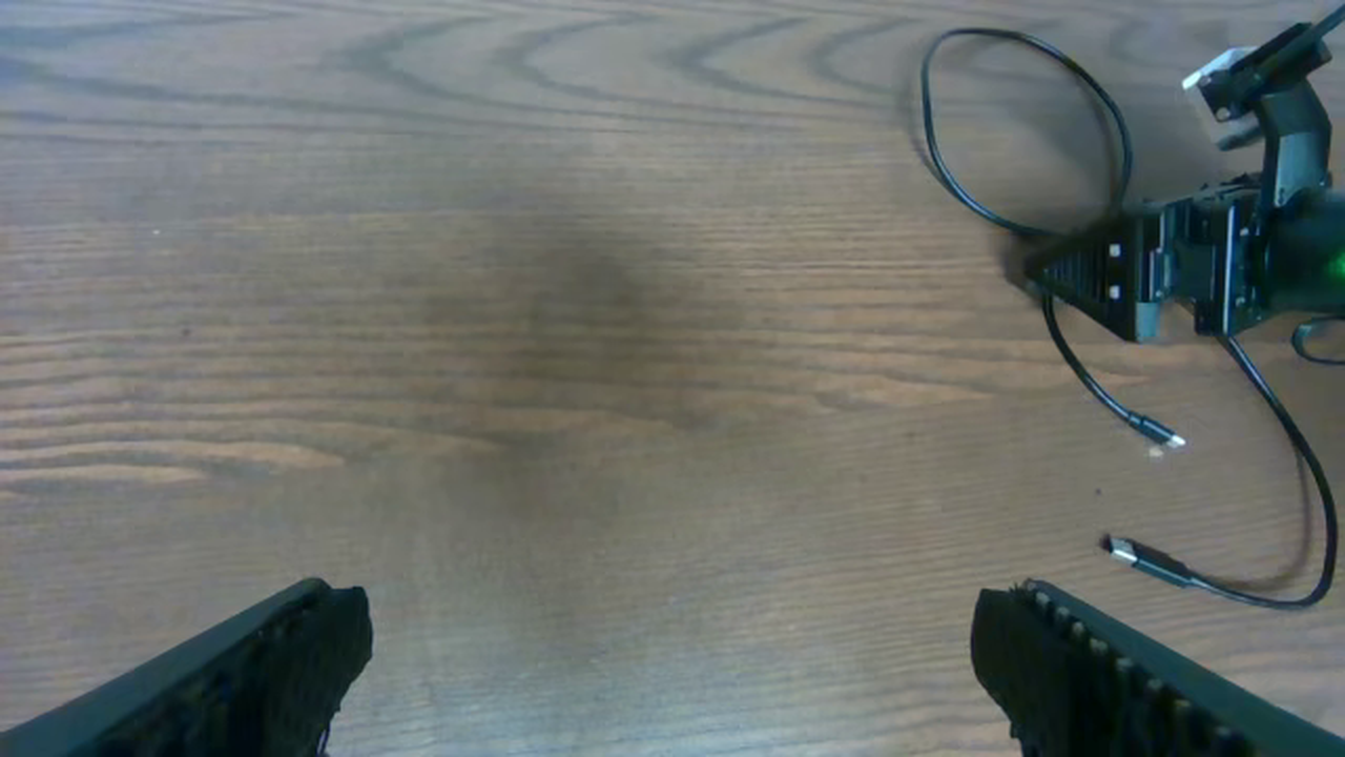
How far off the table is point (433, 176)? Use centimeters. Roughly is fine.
Approx. 0 centimeters.
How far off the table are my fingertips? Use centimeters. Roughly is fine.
Approx. 24 centimeters.
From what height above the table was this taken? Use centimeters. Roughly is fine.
Approx. 34 centimeters.
